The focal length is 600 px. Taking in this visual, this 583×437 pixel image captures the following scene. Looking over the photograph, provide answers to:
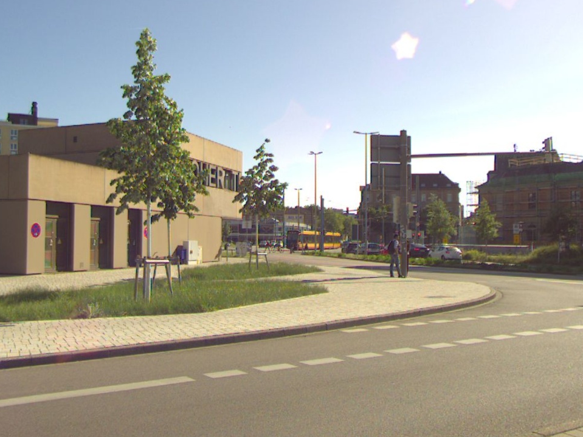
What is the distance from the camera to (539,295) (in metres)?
16.3

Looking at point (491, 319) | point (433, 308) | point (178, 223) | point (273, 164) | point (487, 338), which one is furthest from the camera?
point (178, 223)

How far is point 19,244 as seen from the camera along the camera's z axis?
22.1 metres

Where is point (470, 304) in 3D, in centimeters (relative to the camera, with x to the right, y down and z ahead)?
(390, 183, 1388)

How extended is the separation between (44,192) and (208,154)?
52.6ft

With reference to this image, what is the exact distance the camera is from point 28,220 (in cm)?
2195

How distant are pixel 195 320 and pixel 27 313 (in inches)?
142

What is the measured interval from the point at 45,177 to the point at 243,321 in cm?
1641

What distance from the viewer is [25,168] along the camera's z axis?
22.1 metres

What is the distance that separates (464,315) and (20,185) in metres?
17.5

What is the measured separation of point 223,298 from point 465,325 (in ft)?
17.0

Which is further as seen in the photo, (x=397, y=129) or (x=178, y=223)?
(x=178, y=223)

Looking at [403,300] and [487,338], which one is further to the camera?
[403,300]

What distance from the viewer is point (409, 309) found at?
1241 cm

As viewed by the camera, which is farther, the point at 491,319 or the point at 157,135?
the point at 157,135

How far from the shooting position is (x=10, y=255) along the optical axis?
2218cm

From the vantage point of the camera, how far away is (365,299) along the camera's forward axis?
1354cm

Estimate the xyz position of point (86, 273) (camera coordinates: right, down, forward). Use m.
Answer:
(-7.77, 2.03, 21.90)

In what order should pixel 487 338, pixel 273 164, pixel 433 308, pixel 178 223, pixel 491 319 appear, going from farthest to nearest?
pixel 178 223, pixel 273 164, pixel 433 308, pixel 491 319, pixel 487 338

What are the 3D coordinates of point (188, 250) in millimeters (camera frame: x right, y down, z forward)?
(-5978, 1761, 34252)

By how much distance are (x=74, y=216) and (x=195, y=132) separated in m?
12.9

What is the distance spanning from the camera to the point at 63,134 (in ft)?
106

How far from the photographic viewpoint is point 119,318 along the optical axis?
33.4 feet
